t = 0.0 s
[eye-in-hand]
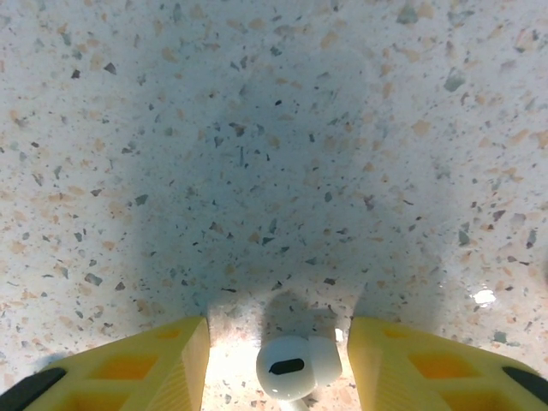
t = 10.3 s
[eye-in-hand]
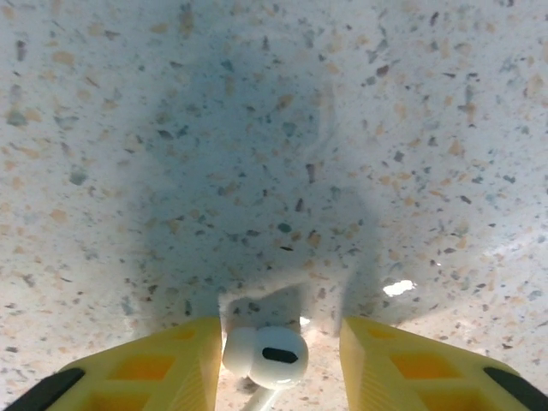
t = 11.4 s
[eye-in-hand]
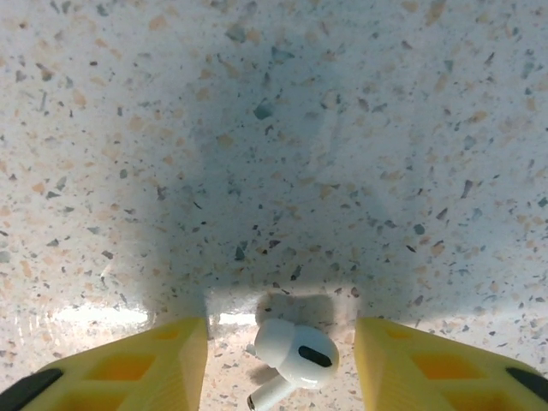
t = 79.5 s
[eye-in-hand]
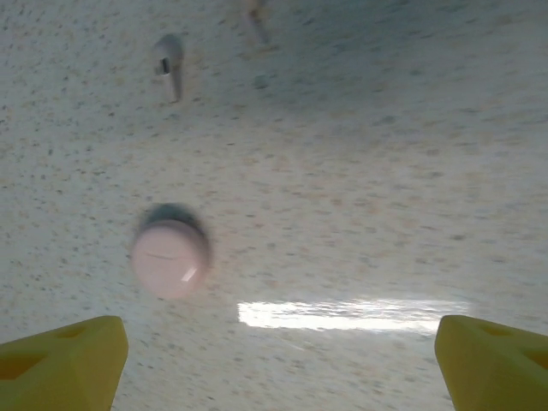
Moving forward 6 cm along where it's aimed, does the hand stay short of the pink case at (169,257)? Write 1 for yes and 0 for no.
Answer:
1
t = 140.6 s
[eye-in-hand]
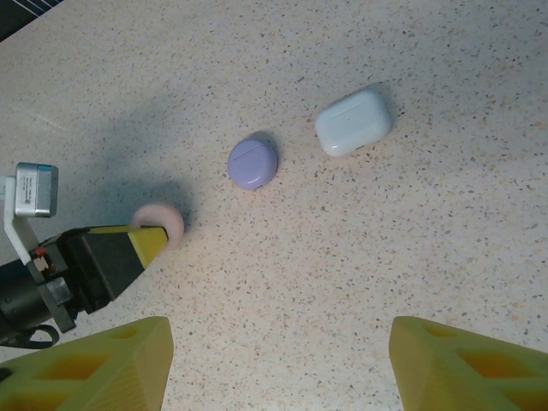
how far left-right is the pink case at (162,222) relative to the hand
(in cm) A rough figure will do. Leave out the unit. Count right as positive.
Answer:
-11
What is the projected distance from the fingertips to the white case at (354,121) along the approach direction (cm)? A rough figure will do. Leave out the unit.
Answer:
21
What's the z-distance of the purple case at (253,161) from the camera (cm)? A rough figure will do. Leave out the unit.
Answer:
31
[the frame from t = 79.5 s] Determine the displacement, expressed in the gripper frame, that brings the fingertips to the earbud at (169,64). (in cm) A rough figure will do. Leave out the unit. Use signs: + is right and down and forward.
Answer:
-6, -6, 13
